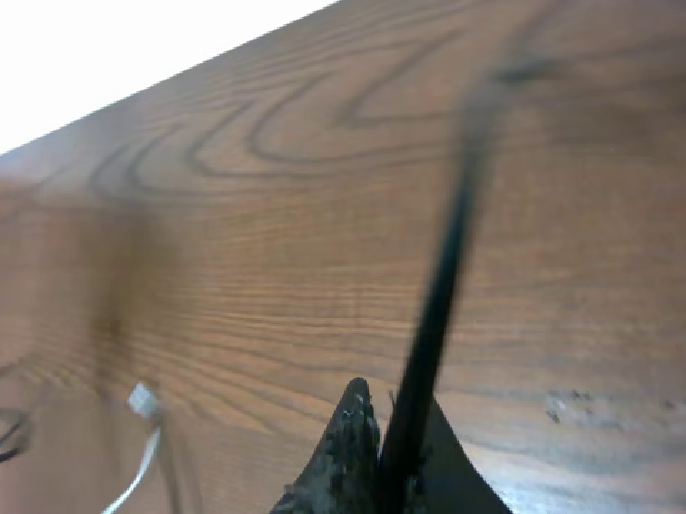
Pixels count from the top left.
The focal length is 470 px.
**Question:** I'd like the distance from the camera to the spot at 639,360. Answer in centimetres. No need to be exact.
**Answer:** Roughly 22 centimetres.

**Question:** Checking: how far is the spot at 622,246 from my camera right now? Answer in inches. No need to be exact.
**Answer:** Roughly 9 inches.

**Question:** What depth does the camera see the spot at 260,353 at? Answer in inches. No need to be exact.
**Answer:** Roughly 15 inches.

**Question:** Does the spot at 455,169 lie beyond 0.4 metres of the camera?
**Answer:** No.

